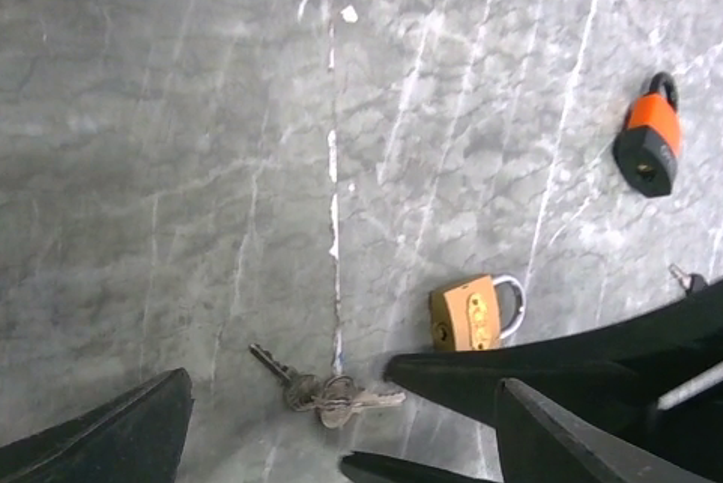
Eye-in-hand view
Is my end effector aligned on the key at (301, 385) inside 0.89 inches? -> No.
distance left right from fingers to the padlock at (648, 140)? (in inches) No need to be exact. -> Right by 6 inches.
